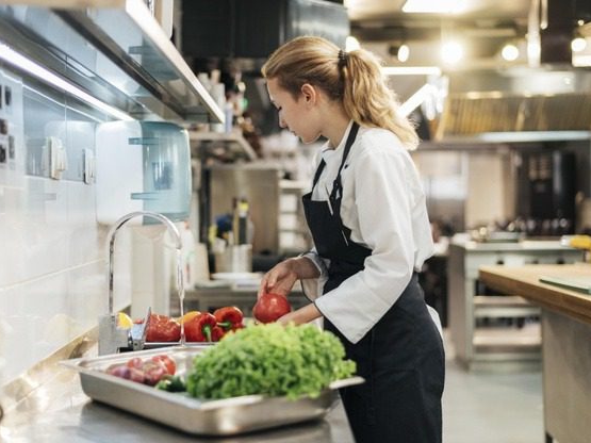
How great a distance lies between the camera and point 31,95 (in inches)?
76.1

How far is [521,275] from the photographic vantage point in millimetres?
4230

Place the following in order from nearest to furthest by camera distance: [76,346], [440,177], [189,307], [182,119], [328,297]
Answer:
[328,297] → [76,346] → [182,119] → [189,307] → [440,177]

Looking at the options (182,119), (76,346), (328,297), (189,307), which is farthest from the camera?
(189,307)

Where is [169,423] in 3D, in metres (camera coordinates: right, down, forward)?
(-0.23, 0.37, 1.44)

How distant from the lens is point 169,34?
7.90 feet

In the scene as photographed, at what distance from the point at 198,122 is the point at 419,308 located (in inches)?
61.6

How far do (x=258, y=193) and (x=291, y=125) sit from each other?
5.15 m

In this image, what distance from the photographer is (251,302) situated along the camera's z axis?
440 cm

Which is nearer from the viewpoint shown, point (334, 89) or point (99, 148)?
point (334, 89)

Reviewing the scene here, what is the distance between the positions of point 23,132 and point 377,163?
840 millimetres

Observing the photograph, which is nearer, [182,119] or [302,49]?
[302,49]

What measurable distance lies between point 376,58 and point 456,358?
18.2 feet

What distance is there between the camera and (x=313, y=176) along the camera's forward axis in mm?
2312

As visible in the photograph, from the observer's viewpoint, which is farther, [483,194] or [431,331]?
[483,194]

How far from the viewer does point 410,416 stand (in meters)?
2.04

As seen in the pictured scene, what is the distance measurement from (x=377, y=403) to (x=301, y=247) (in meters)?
5.88

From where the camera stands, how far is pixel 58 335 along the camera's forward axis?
215 centimetres

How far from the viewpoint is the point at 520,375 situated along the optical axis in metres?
6.79

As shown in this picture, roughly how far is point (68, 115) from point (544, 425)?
318 centimetres

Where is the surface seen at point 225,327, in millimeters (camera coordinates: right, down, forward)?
(-211, 318, 2395)

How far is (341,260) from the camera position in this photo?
2182mm

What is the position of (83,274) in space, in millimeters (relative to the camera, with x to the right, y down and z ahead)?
(-651, 162, 2450)
